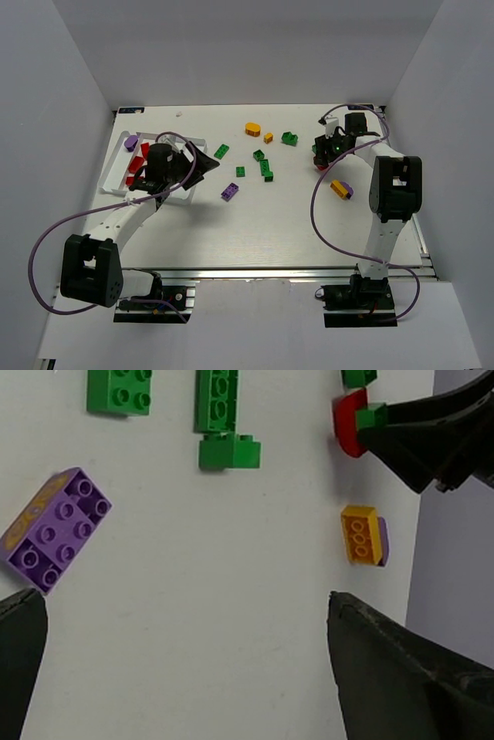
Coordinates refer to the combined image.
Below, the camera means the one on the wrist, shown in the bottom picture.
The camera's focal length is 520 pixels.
The gripper's remaining advance to be level with the purple brick located at column 56, row 528 is 95 mm.
To bring the tool in line with the purple brick located at column 56, row 528, nudge it left.
